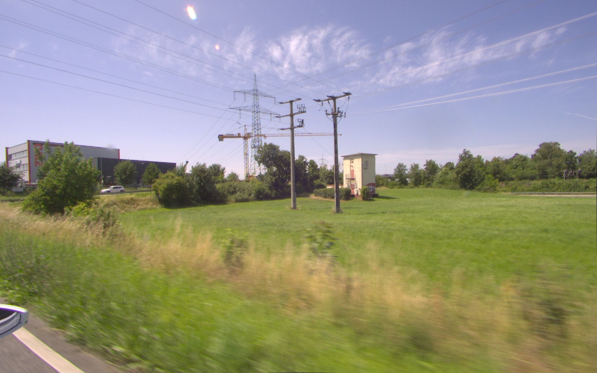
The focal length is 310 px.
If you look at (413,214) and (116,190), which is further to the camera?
(116,190)

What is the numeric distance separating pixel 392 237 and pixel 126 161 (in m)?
79.1

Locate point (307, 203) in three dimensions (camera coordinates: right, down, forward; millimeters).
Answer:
(1748, 2320, 64024)

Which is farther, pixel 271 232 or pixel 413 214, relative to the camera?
pixel 413 214

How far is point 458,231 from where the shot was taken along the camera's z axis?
1922cm

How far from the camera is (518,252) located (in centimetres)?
1328

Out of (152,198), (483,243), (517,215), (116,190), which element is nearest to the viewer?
(483,243)

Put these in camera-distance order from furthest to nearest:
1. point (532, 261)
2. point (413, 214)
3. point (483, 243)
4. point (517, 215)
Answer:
point (413, 214), point (517, 215), point (483, 243), point (532, 261)

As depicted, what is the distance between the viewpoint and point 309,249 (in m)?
15.1

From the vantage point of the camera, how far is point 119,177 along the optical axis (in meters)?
78.0

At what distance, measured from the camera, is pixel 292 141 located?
48778mm

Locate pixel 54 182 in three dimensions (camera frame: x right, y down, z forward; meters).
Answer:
(-29.01, -1.13, 36.25)

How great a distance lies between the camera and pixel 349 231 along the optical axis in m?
20.3

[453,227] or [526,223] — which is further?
[526,223]

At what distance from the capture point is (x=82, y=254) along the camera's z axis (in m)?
5.14

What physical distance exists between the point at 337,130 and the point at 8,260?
34.5 meters

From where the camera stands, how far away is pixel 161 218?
3261 cm

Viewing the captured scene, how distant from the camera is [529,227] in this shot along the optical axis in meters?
20.0

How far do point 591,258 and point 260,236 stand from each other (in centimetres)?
1589

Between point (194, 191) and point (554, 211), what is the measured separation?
55.9 m

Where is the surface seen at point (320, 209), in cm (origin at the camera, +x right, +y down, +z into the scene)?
(332, 252, 4727)

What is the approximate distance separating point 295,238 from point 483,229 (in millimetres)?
12445

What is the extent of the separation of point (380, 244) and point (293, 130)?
35.8 m
